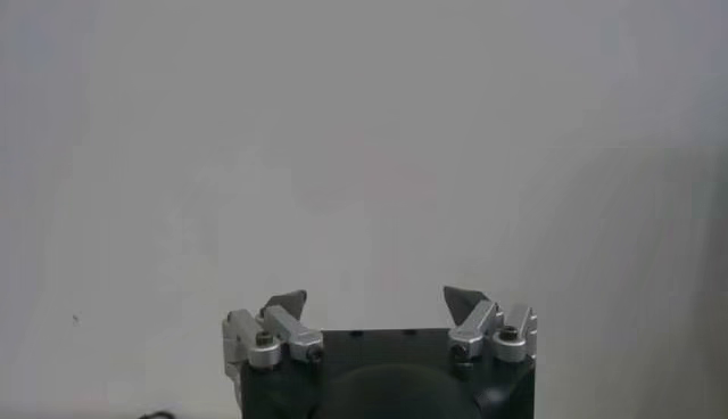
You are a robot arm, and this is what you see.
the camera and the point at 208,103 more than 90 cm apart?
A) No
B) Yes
A)
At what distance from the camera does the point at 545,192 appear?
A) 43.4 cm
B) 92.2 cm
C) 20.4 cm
A)
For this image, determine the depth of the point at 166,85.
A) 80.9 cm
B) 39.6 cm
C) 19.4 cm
B)
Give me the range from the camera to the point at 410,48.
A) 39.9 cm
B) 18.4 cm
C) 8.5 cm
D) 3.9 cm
A)
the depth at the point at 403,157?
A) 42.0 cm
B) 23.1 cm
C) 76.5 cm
A)
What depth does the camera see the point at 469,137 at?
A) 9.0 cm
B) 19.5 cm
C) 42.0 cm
C)
